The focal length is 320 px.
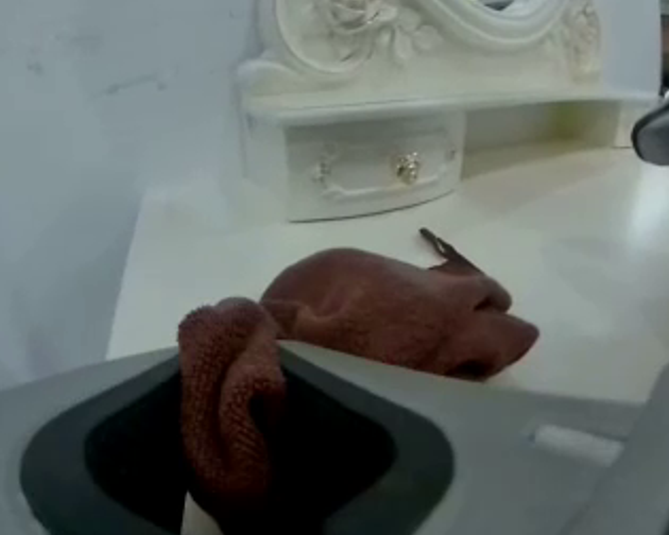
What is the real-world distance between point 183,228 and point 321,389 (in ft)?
0.691

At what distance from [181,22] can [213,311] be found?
317 mm

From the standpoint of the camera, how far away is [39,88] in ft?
0.655

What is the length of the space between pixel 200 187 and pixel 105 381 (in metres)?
0.284

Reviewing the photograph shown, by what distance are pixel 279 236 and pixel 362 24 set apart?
240 millimetres

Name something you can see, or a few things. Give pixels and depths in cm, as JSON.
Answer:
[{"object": "cloth", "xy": [400, 308], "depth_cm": 12.9}]

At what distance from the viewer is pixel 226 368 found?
0.094m

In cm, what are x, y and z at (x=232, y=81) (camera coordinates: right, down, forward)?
(-10.2, -20.0, 29.4)

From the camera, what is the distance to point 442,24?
1.076 feet

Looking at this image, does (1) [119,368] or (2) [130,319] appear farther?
(2) [130,319]

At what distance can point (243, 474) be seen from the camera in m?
0.085

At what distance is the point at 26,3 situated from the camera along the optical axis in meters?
0.146

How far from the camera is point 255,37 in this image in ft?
0.915

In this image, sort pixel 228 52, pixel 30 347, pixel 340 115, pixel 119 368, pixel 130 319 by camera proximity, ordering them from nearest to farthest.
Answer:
pixel 119 368 → pixel 130 319 → pixel 340 115 → pixel 228 52 → pixel 30 347

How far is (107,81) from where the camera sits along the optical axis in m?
0.233

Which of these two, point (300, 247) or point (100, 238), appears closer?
point (300, 247)

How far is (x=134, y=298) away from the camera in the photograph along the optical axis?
0.568 ft

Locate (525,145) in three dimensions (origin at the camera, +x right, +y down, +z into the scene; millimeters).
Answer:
(300, -167, 462)
